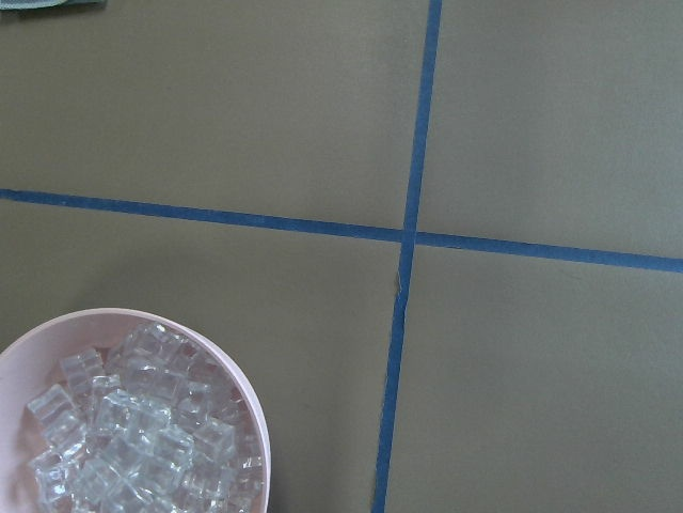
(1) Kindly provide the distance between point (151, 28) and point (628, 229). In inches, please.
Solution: 17 in or so.
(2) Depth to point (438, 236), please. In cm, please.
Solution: Its depth is about 39 cm.
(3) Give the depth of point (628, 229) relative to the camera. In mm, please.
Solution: Depth: 372 mm.
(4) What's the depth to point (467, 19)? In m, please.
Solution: 0.40 m.
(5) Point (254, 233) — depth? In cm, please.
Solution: About 40 cm.
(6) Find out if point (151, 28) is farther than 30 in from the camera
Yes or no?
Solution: no
